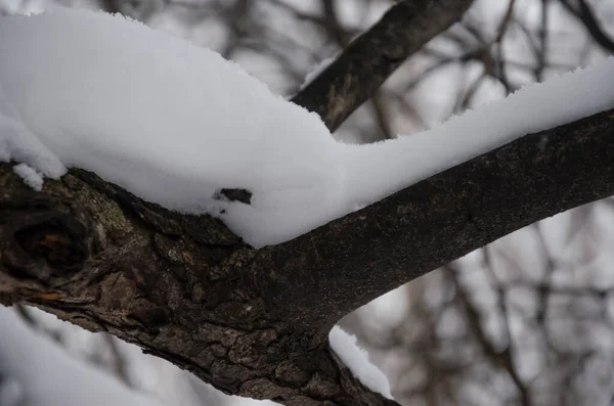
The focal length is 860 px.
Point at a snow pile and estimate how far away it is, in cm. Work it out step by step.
Location: (358, 361)
Opposite edges: (331, 330), (391, 398)
Apparent span = sqrt((391 - 331)^2 + (398 - 330)^2) = 91 px
Real span: about 8.5 cm
Distance from the camera = focal length * real span / apparent span = 860 * 8.5 / 91 = 80.3 cm
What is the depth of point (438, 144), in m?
0.678
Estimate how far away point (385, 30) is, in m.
1.003
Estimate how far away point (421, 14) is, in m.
1.029
